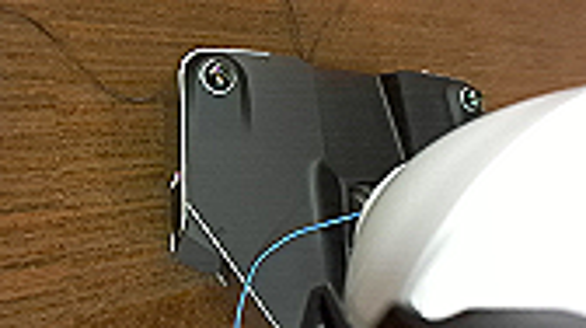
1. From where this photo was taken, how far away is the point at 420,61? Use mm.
Approximately 970 mm
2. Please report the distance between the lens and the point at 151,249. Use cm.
Approximately 62.3 cm
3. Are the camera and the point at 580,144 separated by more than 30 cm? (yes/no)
No
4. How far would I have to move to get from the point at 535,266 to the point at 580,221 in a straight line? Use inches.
Approximately 0.9 in
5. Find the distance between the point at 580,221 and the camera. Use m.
Approximately 0.112 m
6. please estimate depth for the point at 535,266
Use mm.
Approximately 111 mm
